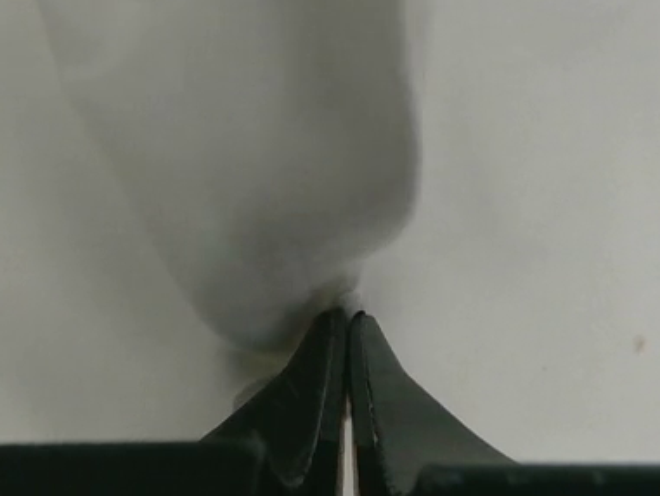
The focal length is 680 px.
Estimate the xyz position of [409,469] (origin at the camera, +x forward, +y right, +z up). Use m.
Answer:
(0.070, 0.008, -0.023)

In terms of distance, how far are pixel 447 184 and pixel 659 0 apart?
0.194ft

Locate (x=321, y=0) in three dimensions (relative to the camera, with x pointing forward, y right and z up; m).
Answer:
(0.126, -0.002, 0.046)

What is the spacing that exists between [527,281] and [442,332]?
0.95 inches

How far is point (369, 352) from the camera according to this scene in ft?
0.38

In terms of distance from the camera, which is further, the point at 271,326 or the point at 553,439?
the point at 553,439

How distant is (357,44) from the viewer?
0.427 feet

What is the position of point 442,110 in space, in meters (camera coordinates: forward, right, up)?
(0.140, 0.023, 0.028)

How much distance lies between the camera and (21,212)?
12.8cm

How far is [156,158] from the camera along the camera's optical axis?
13.1 cm

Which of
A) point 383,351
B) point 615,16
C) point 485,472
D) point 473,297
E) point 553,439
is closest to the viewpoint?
point 485,472

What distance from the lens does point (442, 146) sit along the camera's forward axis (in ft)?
0.47

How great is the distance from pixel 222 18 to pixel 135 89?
20 millimetres

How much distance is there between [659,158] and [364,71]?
0.08 meters

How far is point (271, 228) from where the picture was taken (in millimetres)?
143

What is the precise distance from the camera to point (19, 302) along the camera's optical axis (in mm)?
136

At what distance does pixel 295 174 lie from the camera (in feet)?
0.46

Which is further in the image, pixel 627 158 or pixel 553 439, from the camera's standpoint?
pixel 553 439

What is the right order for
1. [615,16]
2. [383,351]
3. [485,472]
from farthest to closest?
1. [615,16]
2. [383,351]
3. [485,472]

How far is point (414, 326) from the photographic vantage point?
16.3 cm

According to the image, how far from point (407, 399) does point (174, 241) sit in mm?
64

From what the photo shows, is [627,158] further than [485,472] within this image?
Yes

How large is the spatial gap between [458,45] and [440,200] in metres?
0.03
